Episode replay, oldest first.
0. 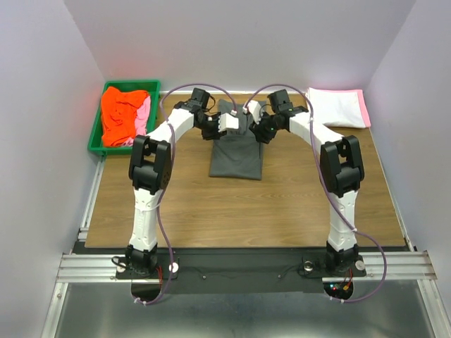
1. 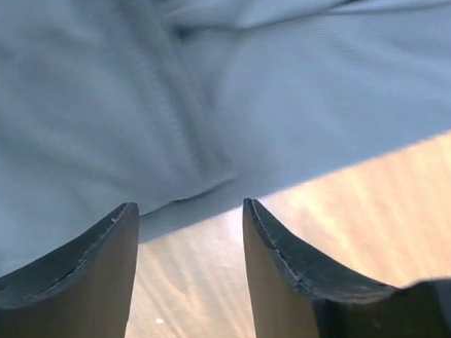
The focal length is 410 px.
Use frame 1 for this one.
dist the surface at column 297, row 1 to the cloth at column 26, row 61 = 12.6 cm
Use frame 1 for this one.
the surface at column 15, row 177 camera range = 18.2 cm
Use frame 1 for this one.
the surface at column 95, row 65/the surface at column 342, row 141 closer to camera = the surface at column 95, row 65
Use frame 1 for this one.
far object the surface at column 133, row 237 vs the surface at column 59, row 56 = the surface at column 59, row 56
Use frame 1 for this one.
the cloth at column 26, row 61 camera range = 17.2 cm
